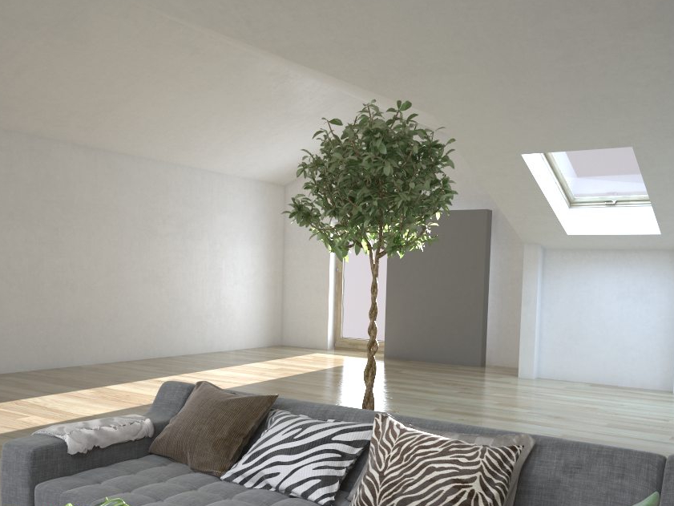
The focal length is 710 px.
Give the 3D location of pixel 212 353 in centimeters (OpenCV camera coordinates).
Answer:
(-191, 154, 1090)

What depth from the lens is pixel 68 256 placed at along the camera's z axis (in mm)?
8974

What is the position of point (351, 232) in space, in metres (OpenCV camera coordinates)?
(0.06, -0.09, 3.18)

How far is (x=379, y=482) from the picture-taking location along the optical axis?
2270 millimetres

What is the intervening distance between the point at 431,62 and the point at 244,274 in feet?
20.7

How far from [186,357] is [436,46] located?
6.15 meters

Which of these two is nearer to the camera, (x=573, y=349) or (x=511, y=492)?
(x=511, y=492)

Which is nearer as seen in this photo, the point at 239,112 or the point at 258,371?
the point at 258,371

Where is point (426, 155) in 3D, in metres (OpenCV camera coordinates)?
(0.42, -0.45, 3.39)

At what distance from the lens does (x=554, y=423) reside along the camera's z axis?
19.8ft

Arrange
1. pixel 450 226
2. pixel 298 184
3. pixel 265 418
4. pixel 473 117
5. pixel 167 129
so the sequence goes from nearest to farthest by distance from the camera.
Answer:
pixel 265 418, pixel 473 117, pixel 167 129, pixel 450 226, pixel 298 184

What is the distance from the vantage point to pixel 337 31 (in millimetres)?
6086

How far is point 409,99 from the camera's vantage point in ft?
22.1

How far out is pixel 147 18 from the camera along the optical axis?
7.19 meters

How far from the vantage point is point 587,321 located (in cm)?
871

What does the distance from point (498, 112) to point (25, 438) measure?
503cm

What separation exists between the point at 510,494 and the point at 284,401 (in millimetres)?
1138

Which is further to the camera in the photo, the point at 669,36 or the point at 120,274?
the point at 120,274

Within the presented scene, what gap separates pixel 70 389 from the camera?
7.25 m

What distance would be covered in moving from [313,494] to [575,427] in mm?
4059

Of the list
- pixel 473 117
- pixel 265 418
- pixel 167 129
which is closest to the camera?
pixel 265 418

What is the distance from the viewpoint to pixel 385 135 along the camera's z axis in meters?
2.99

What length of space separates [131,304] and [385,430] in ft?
26.0
